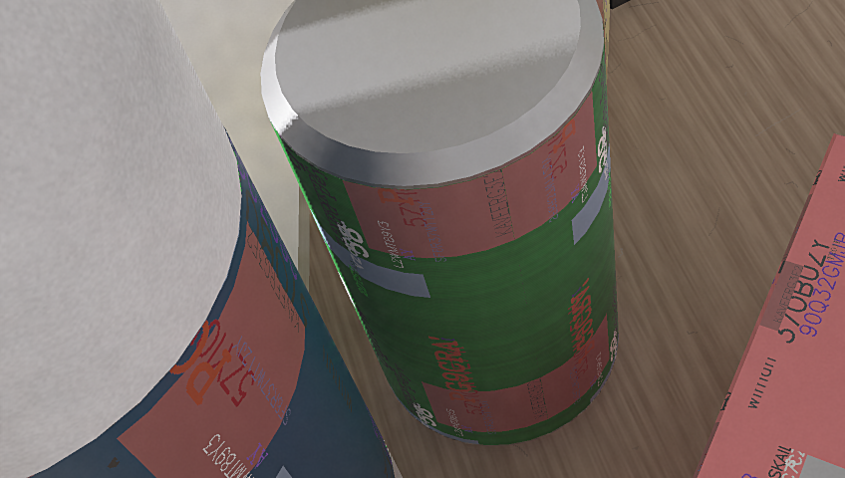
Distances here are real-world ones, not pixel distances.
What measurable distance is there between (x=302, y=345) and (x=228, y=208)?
3.6 cm

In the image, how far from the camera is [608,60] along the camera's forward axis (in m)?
0.348

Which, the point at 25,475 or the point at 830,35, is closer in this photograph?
the point at 25,475

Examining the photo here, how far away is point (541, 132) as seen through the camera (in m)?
0.183

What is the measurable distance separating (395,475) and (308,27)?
10.2cm

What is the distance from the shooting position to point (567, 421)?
0.274 metres

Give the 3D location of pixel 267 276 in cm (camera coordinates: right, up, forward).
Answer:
(-2.3, -0.5, 15.4)

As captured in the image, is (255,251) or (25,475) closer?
(25,475)

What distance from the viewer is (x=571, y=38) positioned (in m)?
0.190

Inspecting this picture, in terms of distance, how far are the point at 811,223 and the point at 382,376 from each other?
131mm

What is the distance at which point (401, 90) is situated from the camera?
0.190 meters

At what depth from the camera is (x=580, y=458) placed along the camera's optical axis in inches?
10.77

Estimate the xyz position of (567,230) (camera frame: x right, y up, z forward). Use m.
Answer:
(0.029, 0.002, 0.209)

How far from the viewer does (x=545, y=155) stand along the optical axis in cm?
18.7

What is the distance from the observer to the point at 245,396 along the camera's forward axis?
0.150 metres

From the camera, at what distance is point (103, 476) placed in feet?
0.441

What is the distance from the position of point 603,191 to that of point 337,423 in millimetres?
74

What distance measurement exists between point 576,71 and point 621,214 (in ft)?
0.434

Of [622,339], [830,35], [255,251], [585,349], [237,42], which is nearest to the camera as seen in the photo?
[255,251]

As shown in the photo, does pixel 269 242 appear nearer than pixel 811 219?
Yes

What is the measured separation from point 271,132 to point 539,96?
171 mm

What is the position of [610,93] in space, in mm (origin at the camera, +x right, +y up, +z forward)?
(61, 47, 340)

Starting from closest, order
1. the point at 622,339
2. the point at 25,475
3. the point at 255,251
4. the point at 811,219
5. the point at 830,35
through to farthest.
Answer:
1. the point at 25,475
2. the point at 255,251
3. the point at 811,219
4. the point at 622,339
5. the point at 830,35
